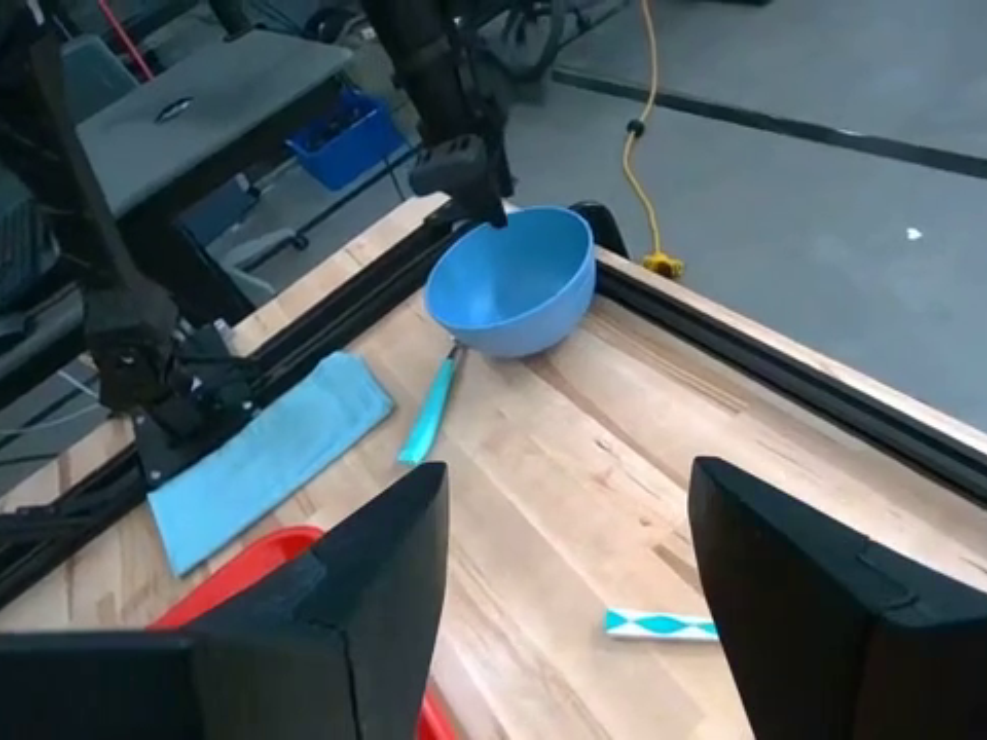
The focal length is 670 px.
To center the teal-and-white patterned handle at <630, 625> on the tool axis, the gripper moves 6 centimeters right and 22 centimeters down.
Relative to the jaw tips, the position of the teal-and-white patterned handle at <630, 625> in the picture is lower.
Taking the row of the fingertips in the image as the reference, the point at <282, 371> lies above it.
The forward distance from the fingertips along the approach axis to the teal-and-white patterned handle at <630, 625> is 21 centimeters.
